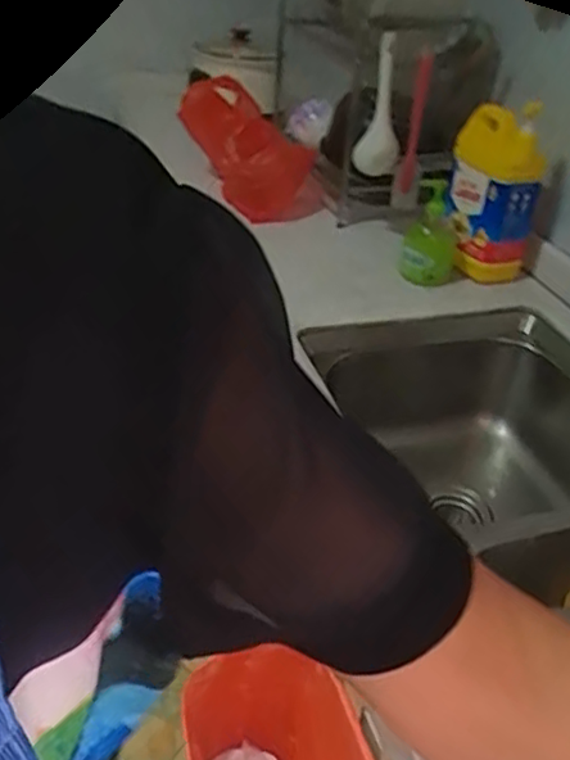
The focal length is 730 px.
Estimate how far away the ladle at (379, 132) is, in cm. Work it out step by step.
Opposite edges: (395, 34), (360, 173)
Real span ~ 23.1 cm
Span in pixels = sqrt((395 - 360)**2 + (173 - 34)**2) = 143 px
Depth = focal length * real span / span in pixels = 730 * 23.1 / 143 = 117.9 cm
